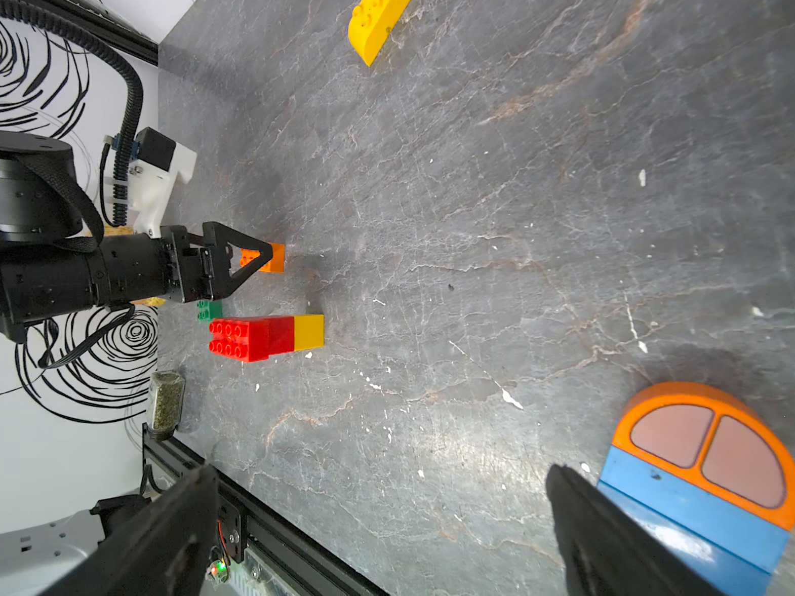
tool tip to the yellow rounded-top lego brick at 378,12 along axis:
297 millimeters.
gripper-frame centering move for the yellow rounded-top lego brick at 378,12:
Left 8 millimeters and up 158 millimeters.
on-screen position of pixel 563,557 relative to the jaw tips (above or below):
Below.
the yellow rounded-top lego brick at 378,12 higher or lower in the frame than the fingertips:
Higher.
